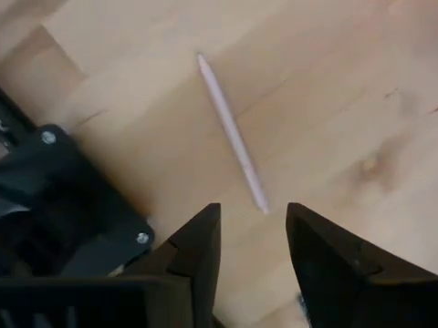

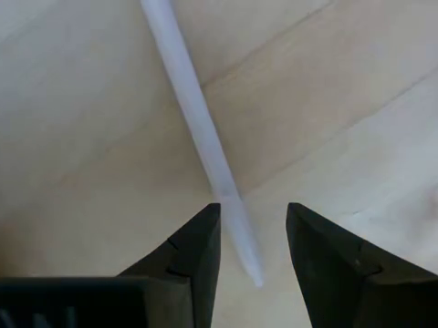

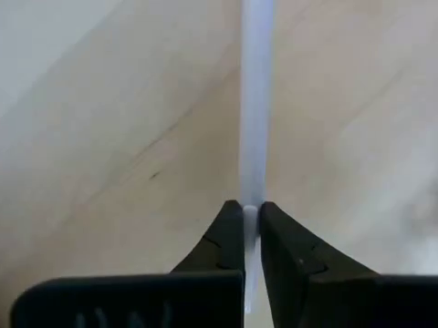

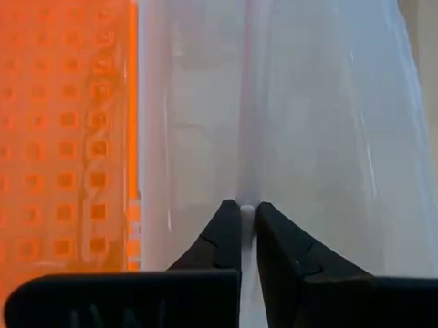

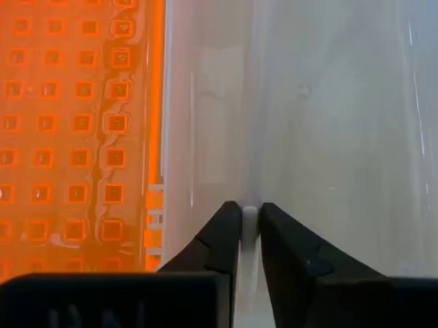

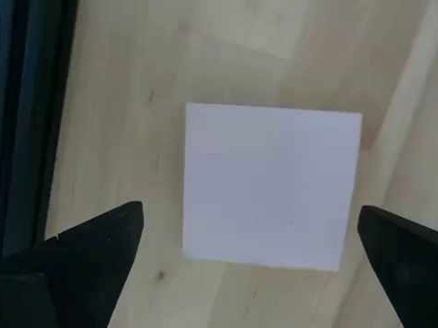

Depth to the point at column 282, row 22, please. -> 5.0 inches
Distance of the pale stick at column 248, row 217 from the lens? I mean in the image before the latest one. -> 4.1 inches
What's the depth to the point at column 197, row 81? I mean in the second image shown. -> 4.3 inches
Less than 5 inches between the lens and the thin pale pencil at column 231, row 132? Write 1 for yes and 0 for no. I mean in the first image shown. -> 0
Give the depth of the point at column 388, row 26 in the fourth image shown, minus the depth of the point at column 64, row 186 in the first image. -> -1.4 inches
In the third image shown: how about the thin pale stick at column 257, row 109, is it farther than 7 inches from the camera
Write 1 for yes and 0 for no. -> 0
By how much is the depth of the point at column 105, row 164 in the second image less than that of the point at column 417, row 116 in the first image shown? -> 5.1 inches
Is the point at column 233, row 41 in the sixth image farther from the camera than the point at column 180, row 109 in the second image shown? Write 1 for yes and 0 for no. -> 1
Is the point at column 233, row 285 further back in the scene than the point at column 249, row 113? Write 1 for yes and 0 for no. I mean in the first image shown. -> 1
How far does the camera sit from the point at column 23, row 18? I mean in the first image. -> 8.4 inches
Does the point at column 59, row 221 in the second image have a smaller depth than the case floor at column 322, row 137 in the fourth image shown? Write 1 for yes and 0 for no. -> 1
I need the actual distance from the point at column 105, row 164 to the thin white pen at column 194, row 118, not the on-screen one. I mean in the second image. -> 1.5 inches
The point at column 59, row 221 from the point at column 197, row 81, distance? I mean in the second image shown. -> 3.1 inches
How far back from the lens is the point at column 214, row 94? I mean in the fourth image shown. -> 6.8 inches
